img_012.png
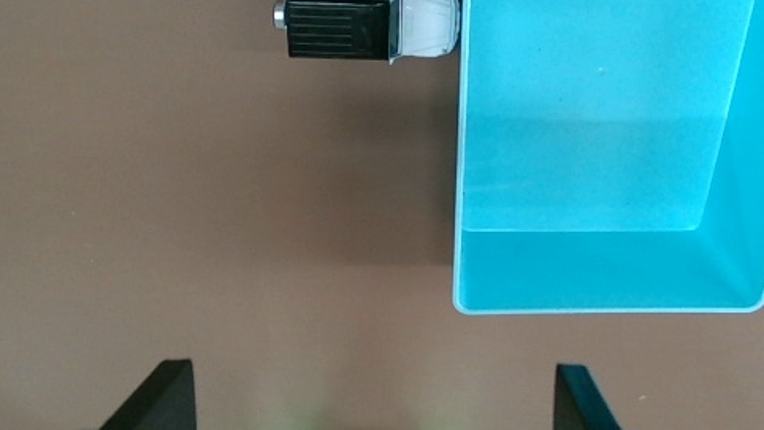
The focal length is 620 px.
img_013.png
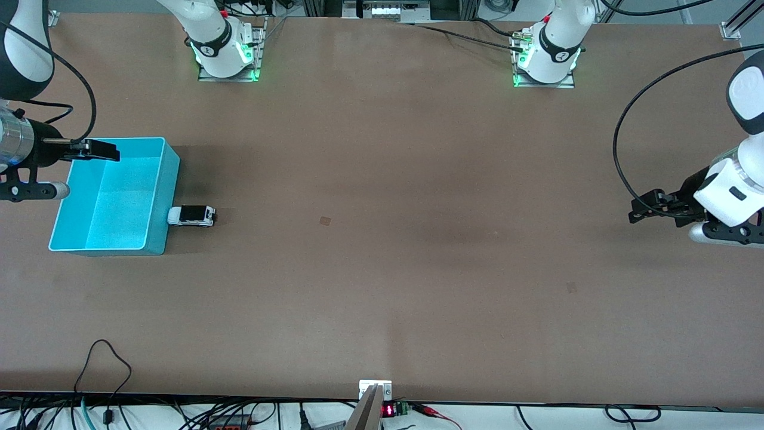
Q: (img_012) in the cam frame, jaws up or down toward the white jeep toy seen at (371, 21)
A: Up.
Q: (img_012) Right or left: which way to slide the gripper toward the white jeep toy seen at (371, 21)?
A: Left.
